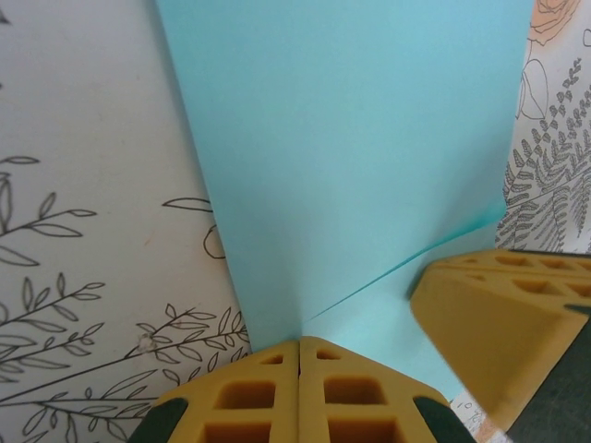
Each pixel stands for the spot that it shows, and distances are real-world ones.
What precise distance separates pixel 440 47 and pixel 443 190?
0.04 meters

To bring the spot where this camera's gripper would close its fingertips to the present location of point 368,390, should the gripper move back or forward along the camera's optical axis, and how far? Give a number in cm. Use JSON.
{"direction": "back", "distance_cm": 2.2}

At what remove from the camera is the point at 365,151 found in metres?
0.08

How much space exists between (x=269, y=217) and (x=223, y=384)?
34 mm

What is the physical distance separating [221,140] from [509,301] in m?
0.08

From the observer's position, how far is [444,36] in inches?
3.23

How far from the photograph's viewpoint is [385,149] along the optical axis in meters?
0.09

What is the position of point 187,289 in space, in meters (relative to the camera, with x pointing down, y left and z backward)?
(0.013, 0.020, -0.070)

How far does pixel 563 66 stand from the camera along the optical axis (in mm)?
116

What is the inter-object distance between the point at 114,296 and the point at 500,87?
110 millimetres

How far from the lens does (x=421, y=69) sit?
0.269 ft

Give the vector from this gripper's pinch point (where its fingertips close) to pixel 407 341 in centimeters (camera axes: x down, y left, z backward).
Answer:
(0.6, -3.7, -2.9)

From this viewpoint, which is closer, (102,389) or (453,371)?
(102,389)

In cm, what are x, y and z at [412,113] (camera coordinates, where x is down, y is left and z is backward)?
(-2.6, -2.9, -8.6)

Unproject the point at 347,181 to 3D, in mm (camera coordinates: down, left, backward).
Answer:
(-9, -13, -82)

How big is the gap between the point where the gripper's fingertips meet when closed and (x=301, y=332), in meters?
0.007

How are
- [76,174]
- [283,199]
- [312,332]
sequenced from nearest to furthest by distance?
[76,174]
[283,199]
[312,332]

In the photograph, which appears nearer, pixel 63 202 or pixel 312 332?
pixel 63 202

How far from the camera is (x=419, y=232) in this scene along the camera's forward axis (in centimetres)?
10.4

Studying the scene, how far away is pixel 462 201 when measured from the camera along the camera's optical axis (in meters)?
0.11

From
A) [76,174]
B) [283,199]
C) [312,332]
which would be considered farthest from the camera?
[312,332]

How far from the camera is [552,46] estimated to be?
0.11 meters

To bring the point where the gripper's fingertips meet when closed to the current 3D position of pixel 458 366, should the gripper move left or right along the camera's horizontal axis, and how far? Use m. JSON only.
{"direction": "right", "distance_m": 0.043}

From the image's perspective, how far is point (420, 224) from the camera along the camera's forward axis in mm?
103

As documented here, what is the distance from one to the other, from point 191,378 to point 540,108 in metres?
0.13

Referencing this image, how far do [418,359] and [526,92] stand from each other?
0.10 metres
